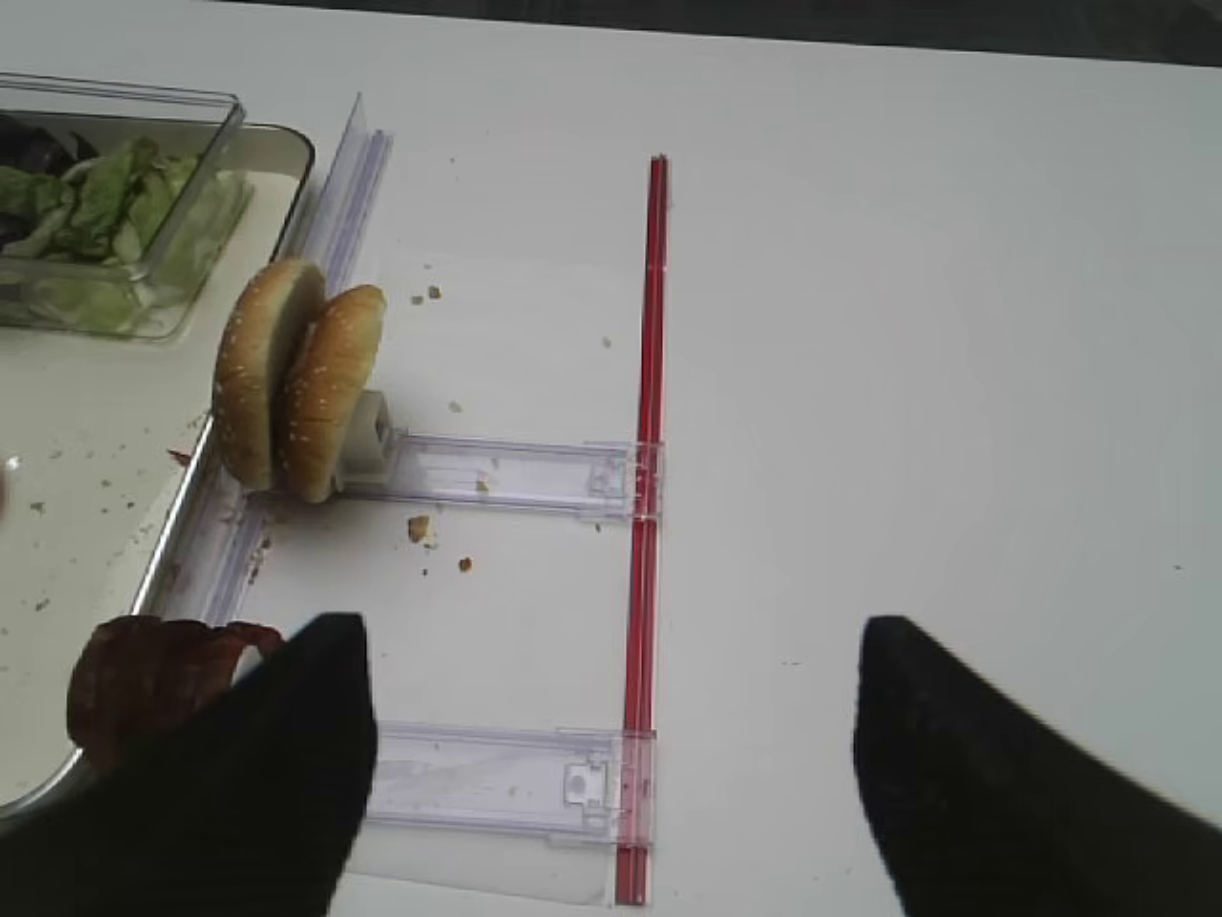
What's the physical length of the bun halves?
[1] 0.081 metres
[2] 0.228 metres
[3] 0.049 metres
[4] 0.136 metres
[1] 0.081 metres
I need to know which is nearer the camera, the meat patties or the tray.
[1] the meat patties
[2] the tray
[1] the meat patties
How wide is the bun halves, so I know how far to open the claw?
[1] 0.045 metres
[2] 0.026 metres
[3] 0.015 metres
[2] 0.026 metres
the depth at the bun halves?
[1] 0.111 metres
[2] 0.590 metres
[3] 0.194 metres
[4] 0.338 metres
[4] 0.338 metres
How much distance separates the camera from the white table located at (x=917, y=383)?
[1] 0.644 metres
[2] 0.320 metres
[3] 0.454 metres
[4] 0.225 metres
[3] 0.454 metres
